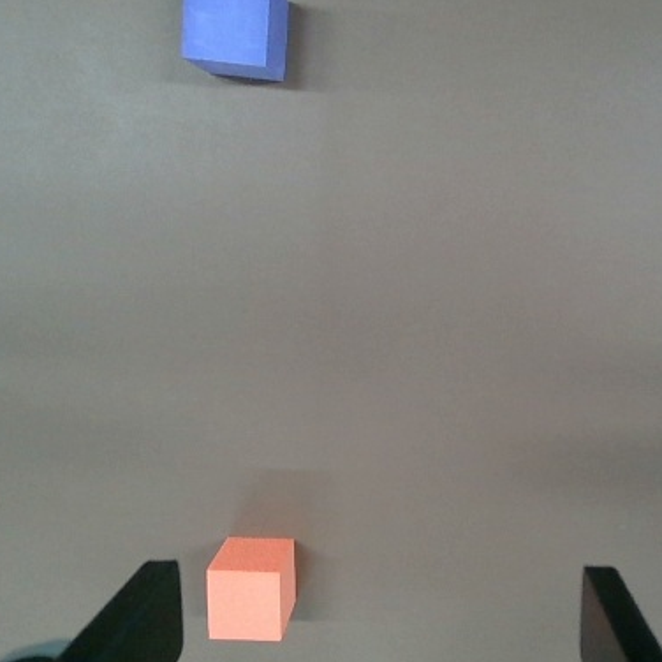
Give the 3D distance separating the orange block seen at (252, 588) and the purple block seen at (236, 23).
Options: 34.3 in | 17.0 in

17.0 in

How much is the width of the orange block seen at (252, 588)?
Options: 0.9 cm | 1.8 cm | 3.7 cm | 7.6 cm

7.6 cm

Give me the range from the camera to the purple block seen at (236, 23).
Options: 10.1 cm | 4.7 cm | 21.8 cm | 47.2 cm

47.2 cm

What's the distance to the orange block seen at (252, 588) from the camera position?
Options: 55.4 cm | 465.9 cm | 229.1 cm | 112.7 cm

55.4 cm

